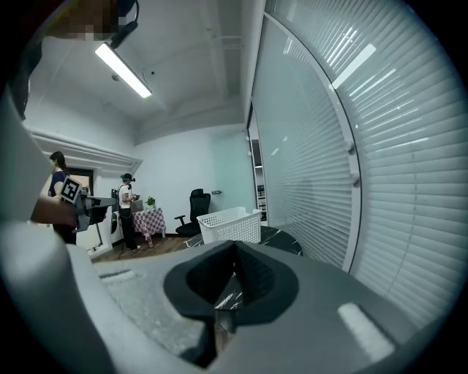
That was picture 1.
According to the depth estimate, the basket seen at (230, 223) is 0.55 meters from the camera.
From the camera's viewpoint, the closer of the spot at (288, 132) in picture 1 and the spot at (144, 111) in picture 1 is the spot at (288, 132) in picture 1.
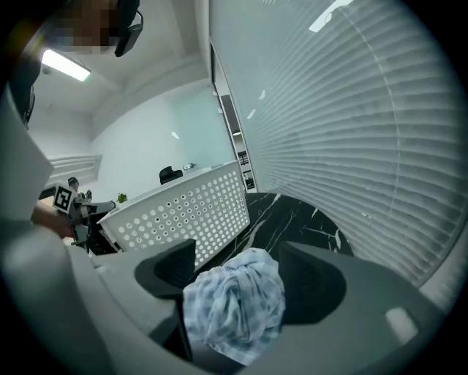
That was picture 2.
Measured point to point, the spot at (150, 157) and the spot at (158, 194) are 2.19 meters apart.
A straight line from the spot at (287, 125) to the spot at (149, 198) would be 0.50 meters long.
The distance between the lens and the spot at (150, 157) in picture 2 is 1.74 meters.
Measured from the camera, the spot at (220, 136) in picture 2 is 1.79 meters away.
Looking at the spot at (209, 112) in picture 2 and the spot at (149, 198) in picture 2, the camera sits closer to the spot at (149, 198) in picture 2.
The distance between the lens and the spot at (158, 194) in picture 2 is 0.18 meters.
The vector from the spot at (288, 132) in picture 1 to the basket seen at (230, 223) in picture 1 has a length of 0.69 meters.
